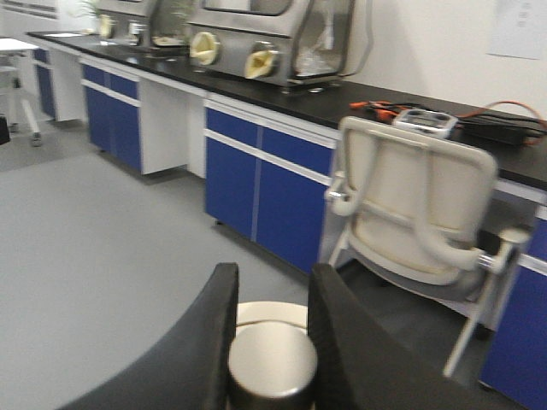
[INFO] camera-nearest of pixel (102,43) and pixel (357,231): pixel (357,231)
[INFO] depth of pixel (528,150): 1.3 metres
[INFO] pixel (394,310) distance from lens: 1.7 metres
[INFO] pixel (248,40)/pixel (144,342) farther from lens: pixel (248,40)
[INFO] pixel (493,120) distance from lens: 1.4 metres
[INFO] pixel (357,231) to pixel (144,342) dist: 0.8 metres
